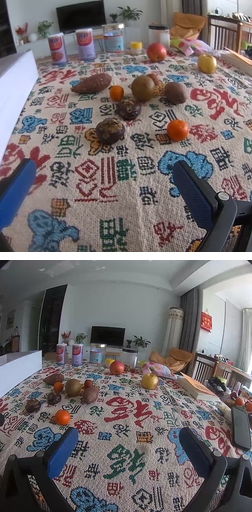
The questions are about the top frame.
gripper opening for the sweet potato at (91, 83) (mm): 39
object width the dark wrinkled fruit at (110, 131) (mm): 40
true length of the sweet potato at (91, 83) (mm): 90
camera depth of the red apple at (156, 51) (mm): 485
